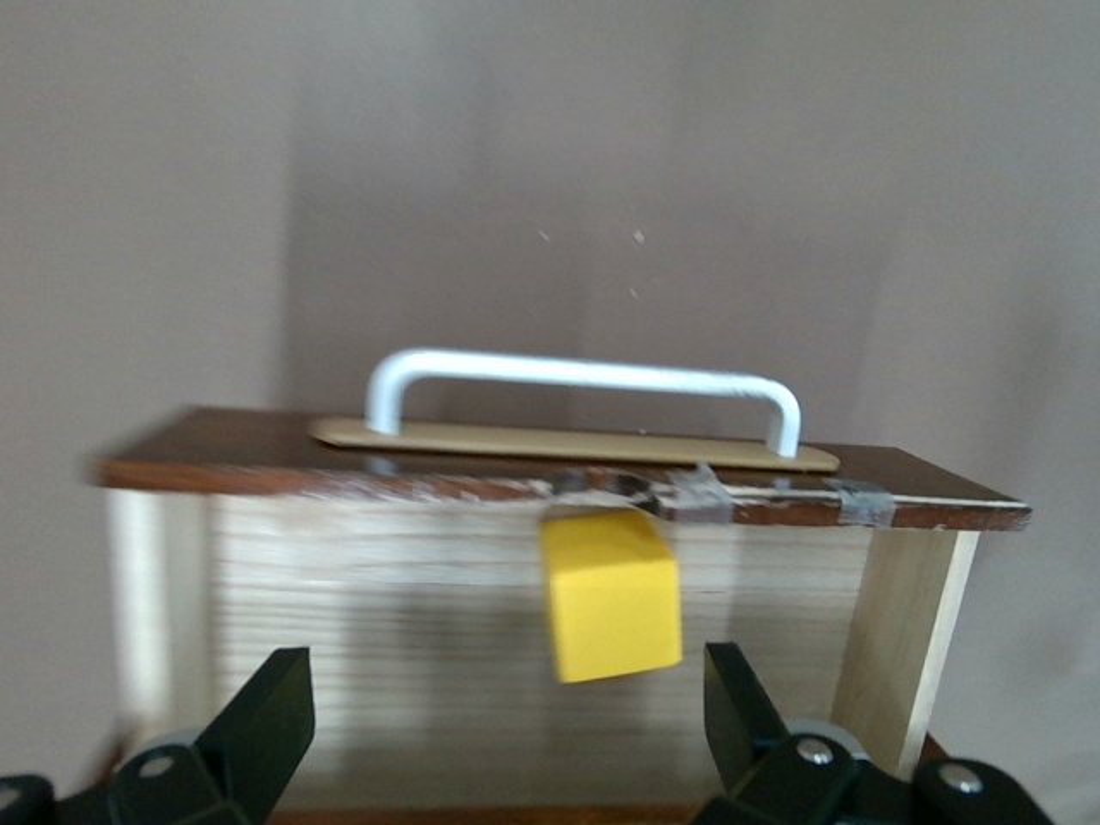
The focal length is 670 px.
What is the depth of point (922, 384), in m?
0.433
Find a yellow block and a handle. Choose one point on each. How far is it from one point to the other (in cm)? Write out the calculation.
Yellow block: at (609, 566), depth ~ 23.2 cm
Handle: at (403, 368), depth ~ 23.7 cm
Offset in the image plane ~ 10.1 cm
Depth offset = 23.7 - 23.2 = 0.5 cm
Straight-line distance = sqrt(offset in the image plane**2 + depth offset**2) = sqrt(10.1**2 + 0.5**2) = 10.1 cm
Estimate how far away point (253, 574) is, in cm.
28.0
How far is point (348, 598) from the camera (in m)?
0.288
